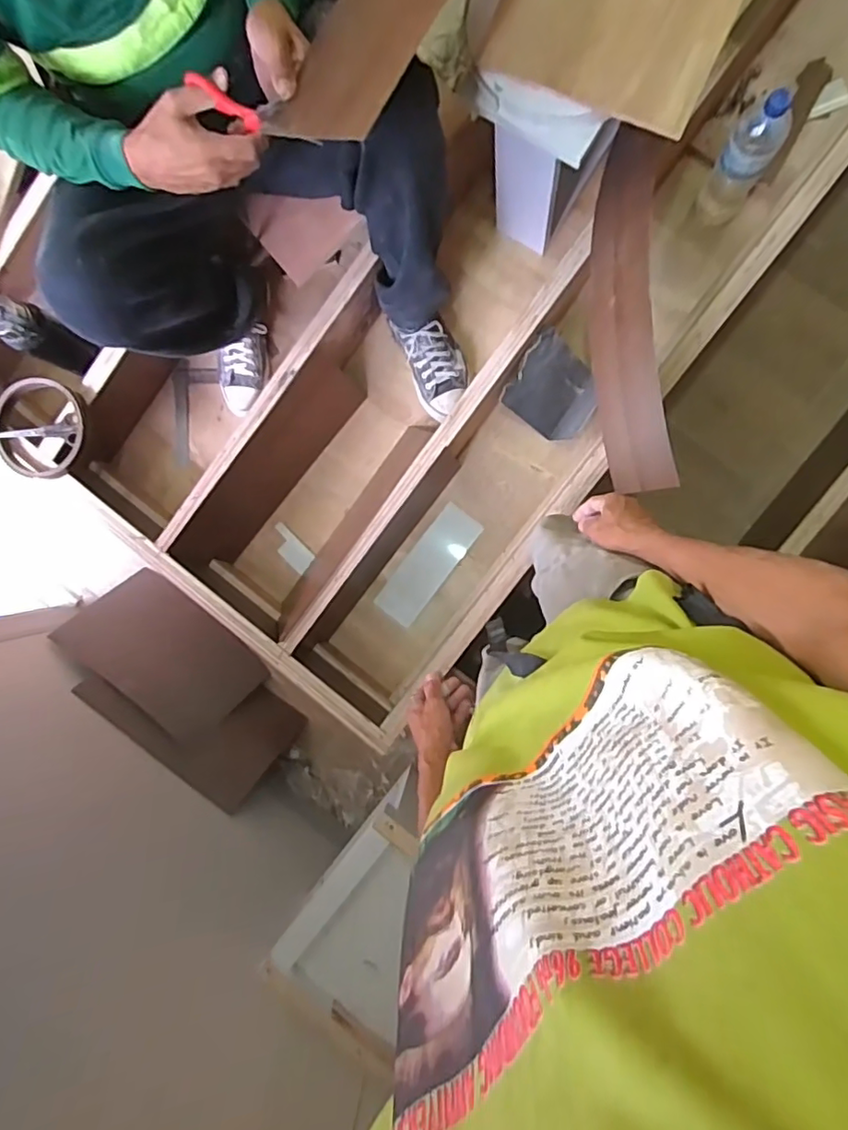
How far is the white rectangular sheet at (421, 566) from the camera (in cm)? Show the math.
Edges: (467, 514), (388, 617)
Actual size ≈ 26.6 cm
Size in the image = √((467 − 388)² + (617 − 514)²) = 130 px
Focal length ≈ 570 px
Distance from the camera = focal length × actual size ÷ size in the image = 570 × 26.6 ÷ 130 = 116.6 cm
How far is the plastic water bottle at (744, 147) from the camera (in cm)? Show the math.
Edges: (791, 89), (702, 223)
Actual size ≈ 26.2 cm
Size in the image = √((791 − 702)² + (223 − 89)²) = 161 px
Distance from the camera = focal length × actual size ÷ size in the image = 570 × 26.2 ÷ 161 = 92.8 cm
